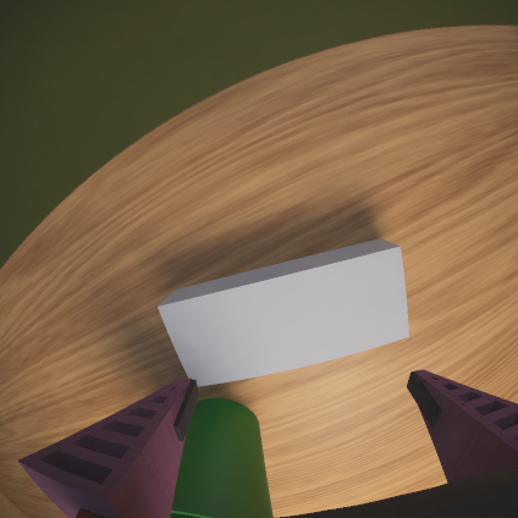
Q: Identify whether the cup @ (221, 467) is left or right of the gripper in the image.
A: Should be left.
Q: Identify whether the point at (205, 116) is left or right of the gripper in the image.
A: Should be left.
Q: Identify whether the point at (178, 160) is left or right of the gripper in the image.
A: Should be left.
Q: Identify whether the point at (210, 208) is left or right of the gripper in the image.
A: Should be left.
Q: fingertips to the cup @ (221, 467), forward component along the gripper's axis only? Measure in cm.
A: 2.6 cm along the approach axis.
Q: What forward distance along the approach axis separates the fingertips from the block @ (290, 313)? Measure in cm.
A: Roughly 6.9 cm.
